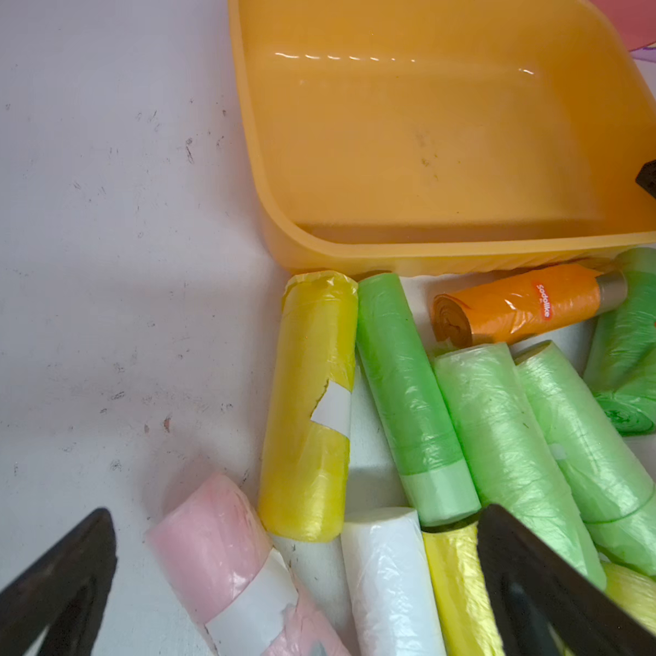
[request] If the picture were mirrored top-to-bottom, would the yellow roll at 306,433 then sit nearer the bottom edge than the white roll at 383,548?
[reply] Yes.
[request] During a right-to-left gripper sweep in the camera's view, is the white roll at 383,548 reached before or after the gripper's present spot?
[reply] Before.
